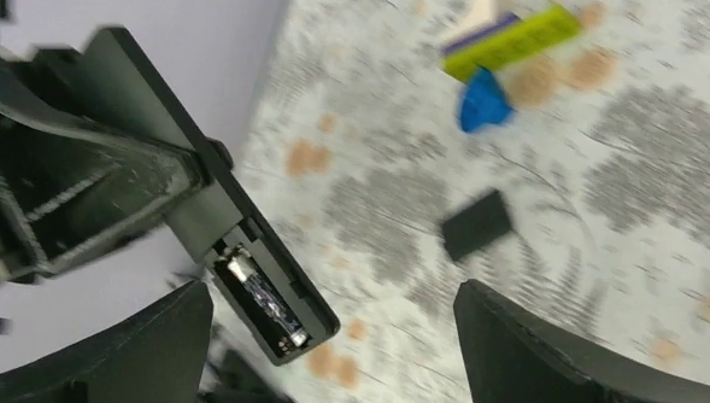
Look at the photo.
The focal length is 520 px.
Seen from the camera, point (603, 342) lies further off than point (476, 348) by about 18.5 cm.
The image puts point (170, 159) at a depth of 18.9 cm.
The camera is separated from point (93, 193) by 20.9 cm.
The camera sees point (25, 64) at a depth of 23.4 cm.
